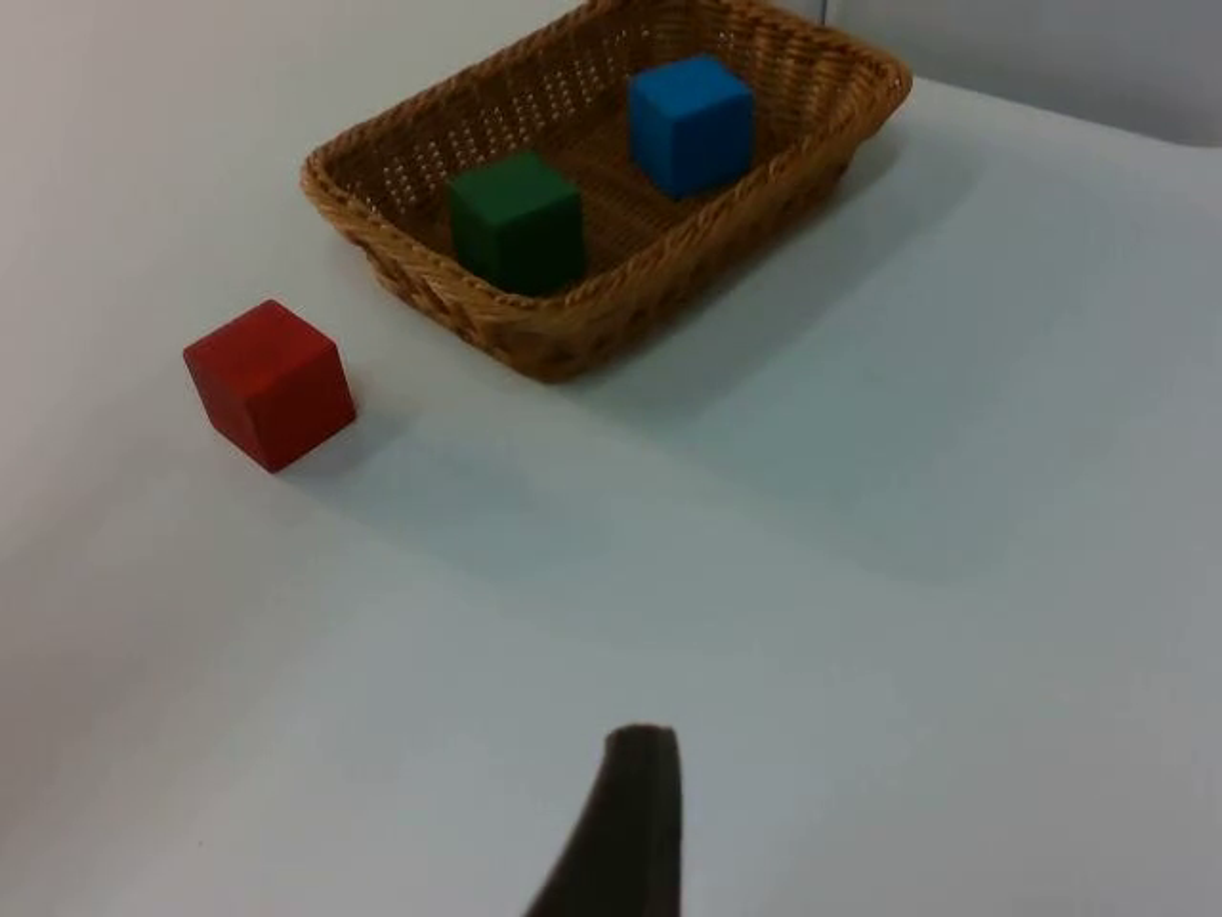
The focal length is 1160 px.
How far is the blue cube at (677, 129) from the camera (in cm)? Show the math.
True size ≈ 7.1 cm
Edge pixels: (630, 143), (753, 108)
Size in pixels = √((753 - 630)² + (143 - 108)²) = 128 px
Depth = focal length × true size / size in pixels = 1160 × 7.1 / 128 = 64.3 cm
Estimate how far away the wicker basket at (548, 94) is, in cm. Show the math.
True size ≈ 28.8 cm
Edge pixels: (393, 291), (857, 42)
Size in pixels = √((857 - 393)² + (291 - 42)²) = 527 px
Depth = focal length × true size / size in pixels = 1160 × 28.8 / 527 = 63.4 cm
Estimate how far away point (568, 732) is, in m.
0.44
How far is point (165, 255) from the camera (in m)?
0.65
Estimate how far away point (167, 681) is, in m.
0.46
